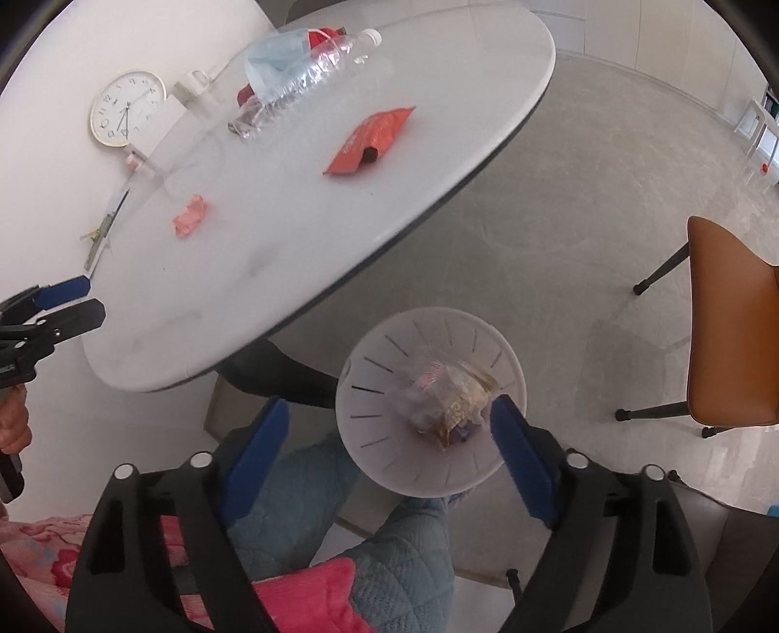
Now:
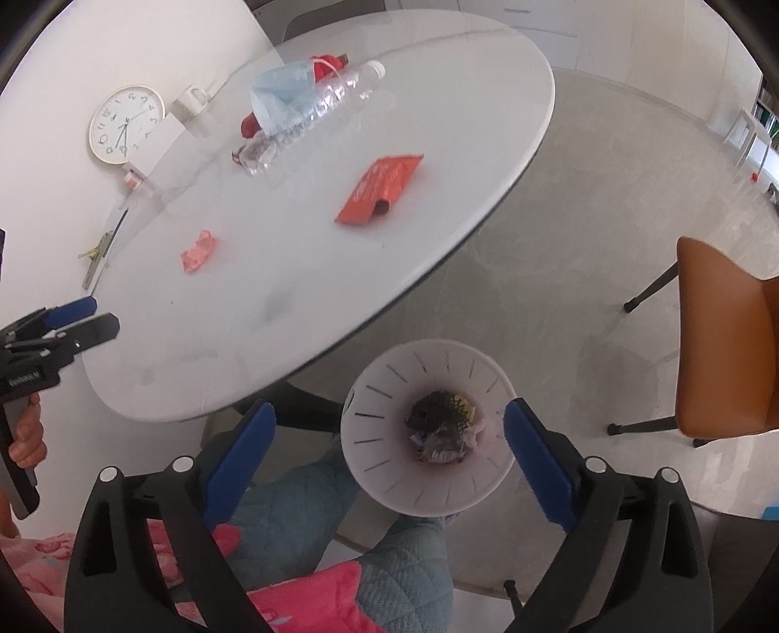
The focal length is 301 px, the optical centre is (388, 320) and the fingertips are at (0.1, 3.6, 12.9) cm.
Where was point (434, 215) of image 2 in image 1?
[426, 162]
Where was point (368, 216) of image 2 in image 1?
[356, 164]
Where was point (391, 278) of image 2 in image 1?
[378, 224]
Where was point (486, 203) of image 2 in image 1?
[481, 150]
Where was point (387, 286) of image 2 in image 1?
[374, 232]
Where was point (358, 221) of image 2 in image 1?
[346, 171]
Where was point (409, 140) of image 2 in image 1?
[404, 99]
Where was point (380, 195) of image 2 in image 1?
[369, 143]
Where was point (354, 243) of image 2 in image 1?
[342, 194]
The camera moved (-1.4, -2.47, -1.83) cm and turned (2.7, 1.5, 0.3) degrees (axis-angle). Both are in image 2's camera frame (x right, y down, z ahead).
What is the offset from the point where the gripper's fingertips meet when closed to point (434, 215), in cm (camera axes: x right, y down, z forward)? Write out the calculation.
Match in image 1: (426, 162)
Lens distortion: too large to triangulate
Depth by eye ≈ 22.5 cm
Right of the camera ≈ 3.6 cm
Down from the camera ≈ -8.3 cm
From the fingertips = (right, down, depth) − fingertips = (3.6, -8.3, 22.5) − (0.1, 3.6, 12.9) = (3.5, -11.9, 9.6) cm
Between the fingers? no
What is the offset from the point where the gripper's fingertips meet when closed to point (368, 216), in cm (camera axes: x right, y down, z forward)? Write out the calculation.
Match in image 1: (356, 164)
Lens distortion: too large to triangulate
Depth by eye ≈ 22.5 cm
Right of the camera ≈ -1.6 cm
Down from the camera ≈ -8.1 cm
From the fingertips = (right, down, depth) − fingertips = (-1.6, -8.1, 22.5) − (0.1, 3.6, 12.9) = (-1.7, -11.7, 9.6) cm
Between the fingers? no
